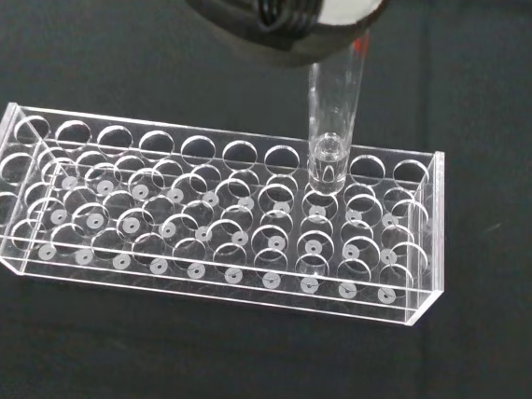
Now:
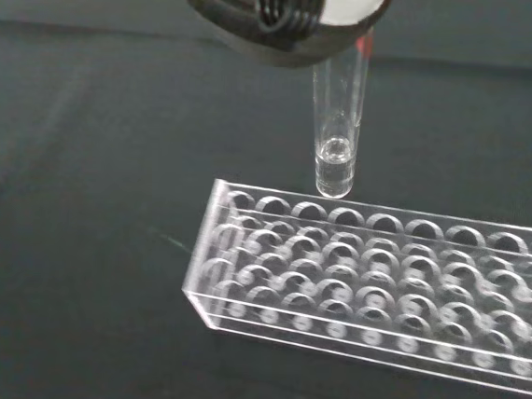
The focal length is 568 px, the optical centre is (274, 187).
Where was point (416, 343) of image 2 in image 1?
[245, 275]
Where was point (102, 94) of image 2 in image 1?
out of view
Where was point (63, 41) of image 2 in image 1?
out of view
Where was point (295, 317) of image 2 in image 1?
[116, 257]
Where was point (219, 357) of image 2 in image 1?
[29, 306]
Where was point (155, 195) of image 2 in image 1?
out of view
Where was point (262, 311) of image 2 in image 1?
[80, 253]
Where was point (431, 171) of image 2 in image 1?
[271, 96]
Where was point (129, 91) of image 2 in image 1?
out of view
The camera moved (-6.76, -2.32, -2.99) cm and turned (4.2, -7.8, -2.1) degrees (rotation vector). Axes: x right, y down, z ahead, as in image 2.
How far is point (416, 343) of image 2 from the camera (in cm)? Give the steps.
In image 1: (245, 275)
Lens distortion: small
Corrected for the turn = (245, 275) rotated by (-4.2, 7.8, 2.1) degrees = (319, 319)
Parallax in x = 319 - 416 = -97 px
Pixels from centre = 319 - 274 = 45 px
Depth = (focal length · move right - pixels from centre · move ahead) / parallax = (568 · (-6.76) - 45 · (-2.99)) / (-97) = (-3839.68 - (-134.55)) / (-97) = -3705.13 / (-97) = 38.2 cm
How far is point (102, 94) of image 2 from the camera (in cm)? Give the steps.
In image 1: out of view, so can't triangulate
Depth ≈ 53.4 cm
